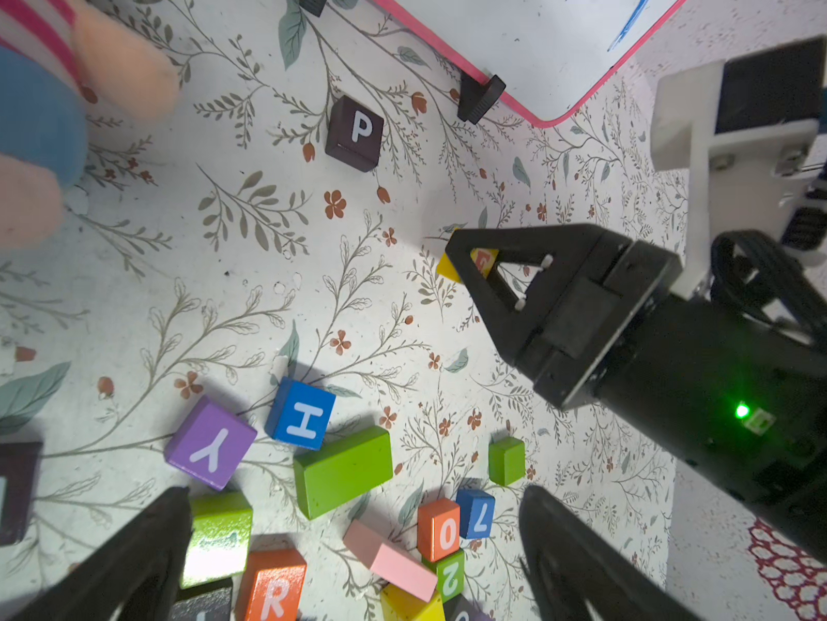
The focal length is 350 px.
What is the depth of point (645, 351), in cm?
13.4
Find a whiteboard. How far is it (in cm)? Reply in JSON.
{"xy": [537, 42], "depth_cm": 24.6}
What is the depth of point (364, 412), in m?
0.222
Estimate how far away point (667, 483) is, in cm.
49.7
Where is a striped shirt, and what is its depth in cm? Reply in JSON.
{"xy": [31, 27], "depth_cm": 9.4}
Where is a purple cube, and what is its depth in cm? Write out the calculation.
Location: (207, 449)
Endpoints: (181, 425), (238, 463)
Apparent size = sqrt((238 - 181)**2 + (463 - 425)**2) = 69 px
True size ~ 3.1 cm
Distance from the camera = focal length * true size / apparent size = 350 * 3.1 / 69 = 15.7 cm
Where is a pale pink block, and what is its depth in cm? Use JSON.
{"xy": [382, 557], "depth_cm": 19.5}
